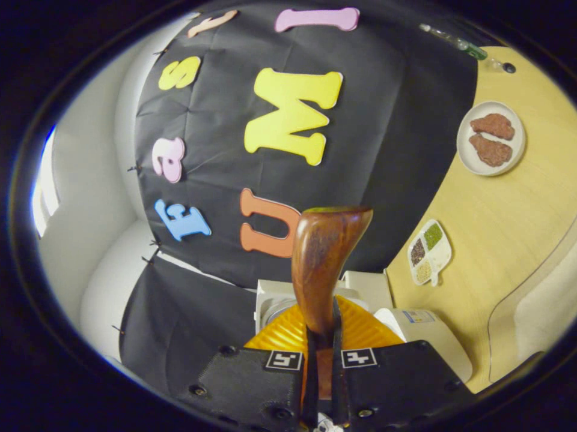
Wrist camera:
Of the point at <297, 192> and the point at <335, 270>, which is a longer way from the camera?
point at <297, 192>
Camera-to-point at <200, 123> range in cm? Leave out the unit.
64.5
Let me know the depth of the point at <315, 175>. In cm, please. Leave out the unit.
61.0
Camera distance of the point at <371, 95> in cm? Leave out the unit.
40.7
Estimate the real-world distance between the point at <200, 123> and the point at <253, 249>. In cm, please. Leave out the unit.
65.7
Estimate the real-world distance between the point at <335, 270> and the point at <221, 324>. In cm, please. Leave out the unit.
108.8
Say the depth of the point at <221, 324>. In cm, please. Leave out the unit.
85.8
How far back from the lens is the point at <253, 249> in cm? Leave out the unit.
82.0
